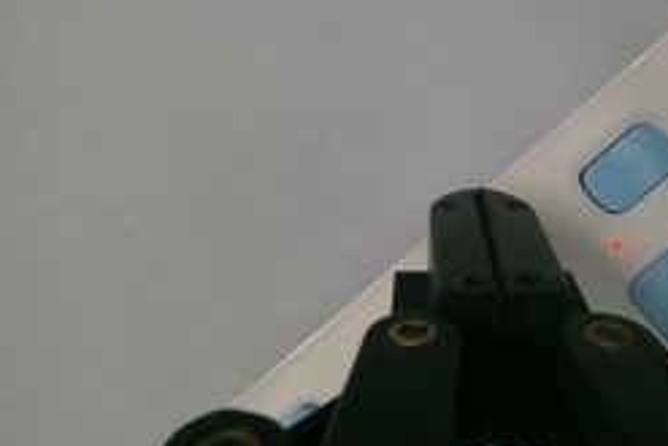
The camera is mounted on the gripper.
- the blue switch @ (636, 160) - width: 11 millimetres
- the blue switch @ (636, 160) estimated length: 18 millimetres
